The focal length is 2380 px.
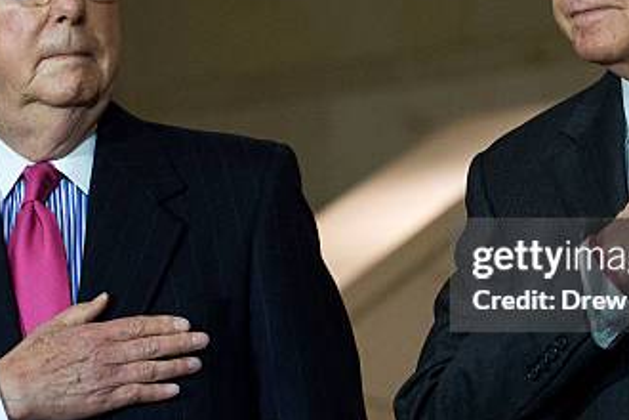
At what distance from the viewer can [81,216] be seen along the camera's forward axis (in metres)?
3.71

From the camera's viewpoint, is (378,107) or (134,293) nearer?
(134,293)

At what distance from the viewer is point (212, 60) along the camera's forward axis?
31.2ft

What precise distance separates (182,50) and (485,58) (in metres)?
1.26

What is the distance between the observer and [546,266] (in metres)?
3.40

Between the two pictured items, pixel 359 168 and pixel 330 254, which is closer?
pixel 330 254

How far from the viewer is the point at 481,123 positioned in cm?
768

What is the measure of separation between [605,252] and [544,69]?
5823mm

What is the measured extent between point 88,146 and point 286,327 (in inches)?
18.7

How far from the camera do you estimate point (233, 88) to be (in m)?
9.49

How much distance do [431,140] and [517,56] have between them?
5.61ft

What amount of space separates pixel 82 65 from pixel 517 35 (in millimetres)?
5571

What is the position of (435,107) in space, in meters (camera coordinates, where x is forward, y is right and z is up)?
(9.20, 0.47, 0.40)

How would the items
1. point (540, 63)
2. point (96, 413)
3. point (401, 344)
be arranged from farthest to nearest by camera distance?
point (540, 63), point (401, 344), point (96, 413)

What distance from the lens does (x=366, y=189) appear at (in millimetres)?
6855

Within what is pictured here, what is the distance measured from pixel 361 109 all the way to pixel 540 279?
5947mm

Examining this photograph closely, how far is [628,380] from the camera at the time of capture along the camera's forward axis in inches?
133

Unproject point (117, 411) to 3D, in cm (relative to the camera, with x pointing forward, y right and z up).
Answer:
(350, -29, -30)

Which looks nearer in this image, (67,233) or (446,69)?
(67,233)

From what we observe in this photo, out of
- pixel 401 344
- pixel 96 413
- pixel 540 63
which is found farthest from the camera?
pixel 540 63

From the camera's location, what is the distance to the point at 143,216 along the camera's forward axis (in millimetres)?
3652

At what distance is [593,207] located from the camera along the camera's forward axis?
137 inches

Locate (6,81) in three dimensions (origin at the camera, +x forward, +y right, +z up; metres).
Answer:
(3.73, -0.48, 0.20)
